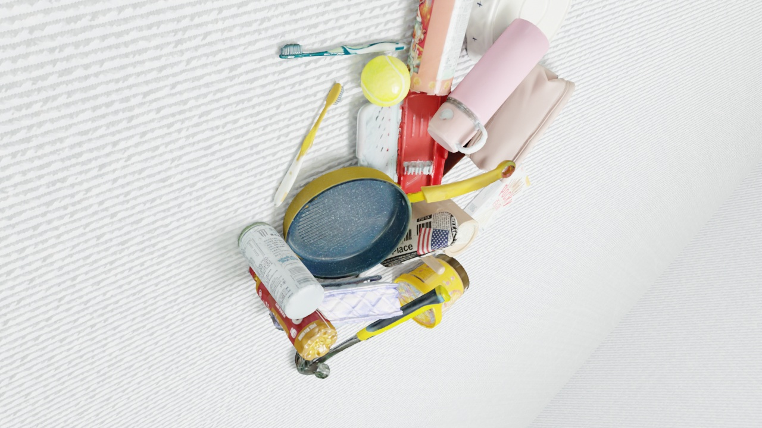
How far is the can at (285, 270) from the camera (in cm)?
73.6
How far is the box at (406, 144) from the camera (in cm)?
82.6
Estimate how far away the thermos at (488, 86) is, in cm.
75.7
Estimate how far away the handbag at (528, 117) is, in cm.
94.5
